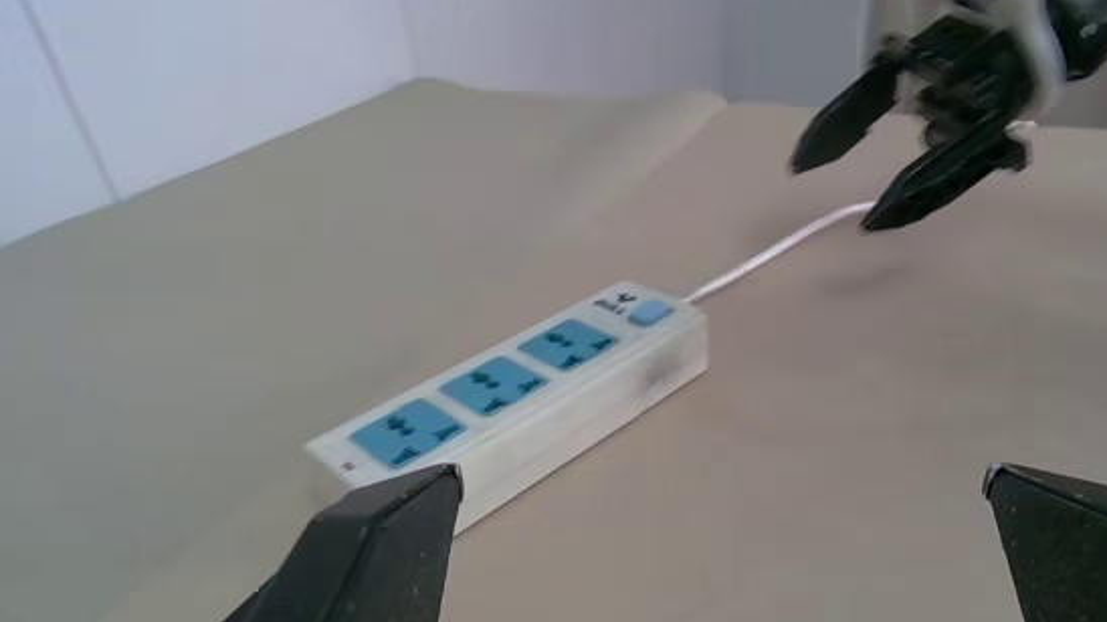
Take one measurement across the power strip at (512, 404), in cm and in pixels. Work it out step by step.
True size ≈ 6.2 cm
Opposite edges: (486, 353), (547, 473)
Apparent size = √((547 - 486)² + (473 - 353)²) = 135 px
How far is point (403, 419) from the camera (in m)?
0.32
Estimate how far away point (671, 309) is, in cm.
37.6
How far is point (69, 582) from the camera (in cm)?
31.7
